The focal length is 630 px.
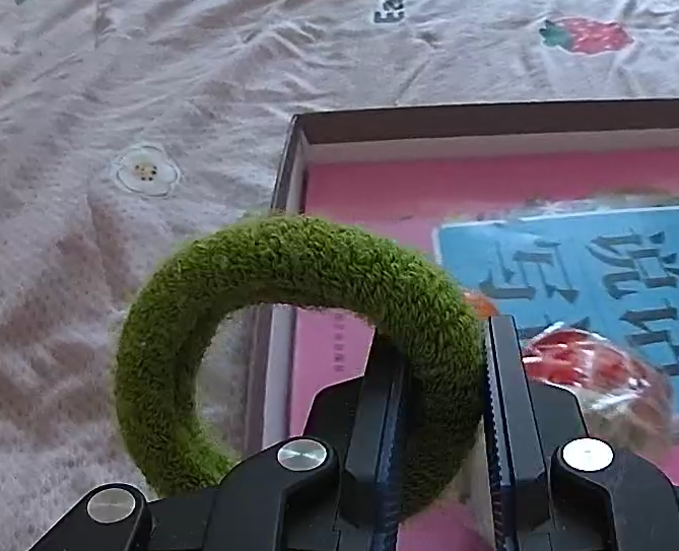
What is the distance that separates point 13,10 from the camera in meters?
0.463

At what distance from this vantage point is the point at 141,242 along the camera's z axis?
273 mm

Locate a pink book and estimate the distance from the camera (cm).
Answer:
(361, 187), 29.7 cm

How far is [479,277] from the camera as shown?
0.823ft

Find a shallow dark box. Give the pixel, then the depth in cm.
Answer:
(564, 116), 29.5 cm

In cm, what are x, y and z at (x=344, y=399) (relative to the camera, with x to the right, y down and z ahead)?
(0.0, 2.0, 10.2)

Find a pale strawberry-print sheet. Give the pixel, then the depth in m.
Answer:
[57, 136], 0.325 m

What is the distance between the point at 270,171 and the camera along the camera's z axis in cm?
31.0

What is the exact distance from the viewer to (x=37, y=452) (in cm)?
20.8

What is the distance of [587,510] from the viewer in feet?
0.245

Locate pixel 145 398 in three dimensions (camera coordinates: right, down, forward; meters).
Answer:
(-0.039, 0.025, 0.119)

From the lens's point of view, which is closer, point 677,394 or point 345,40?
point 677,394

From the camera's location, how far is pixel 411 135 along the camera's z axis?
0.991 ft

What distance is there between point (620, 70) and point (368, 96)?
0.173 meters

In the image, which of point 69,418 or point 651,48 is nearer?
point 69,418

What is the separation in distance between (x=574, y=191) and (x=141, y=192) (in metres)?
0.208

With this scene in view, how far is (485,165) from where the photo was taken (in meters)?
0.301

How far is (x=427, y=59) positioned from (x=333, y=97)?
0.252 ft

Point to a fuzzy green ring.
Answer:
[280,258]

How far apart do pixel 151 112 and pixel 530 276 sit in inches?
8.92
